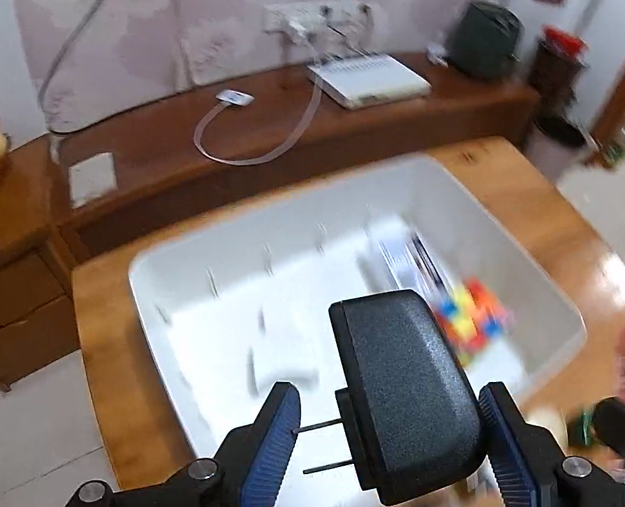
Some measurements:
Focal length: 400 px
**Question:** How much farther than the spot at (79, 288) is the spot at (361, 125) from the camera?
**Answer:** Compared with the spot at (79, 288), the spot at (361, 125) is farther from the lens by 0.72 m.

**Question:** How much farther than the spot at (478, 99) is the spot at (555, 183) from the camera?
**Answer:** Compared with the spot at (478, 99), the spot at (555, 183) is farther from the lens by 0.22 m.

**Question:** How much farther than the spot at (119, 421) is the spot at (619, 131) from the camera?
**Answer:** Compared with the spot at (119, 421), the spot at (619, 131) is farther from the lens by 1.22 m.

**Question:** For the log: distance between the spot at (79, 288) and the spot at (478, 99)?
**Answer:** The segment joining the spot at (79, 288) and the spot at (478, 99) has a length of 1.32 m.

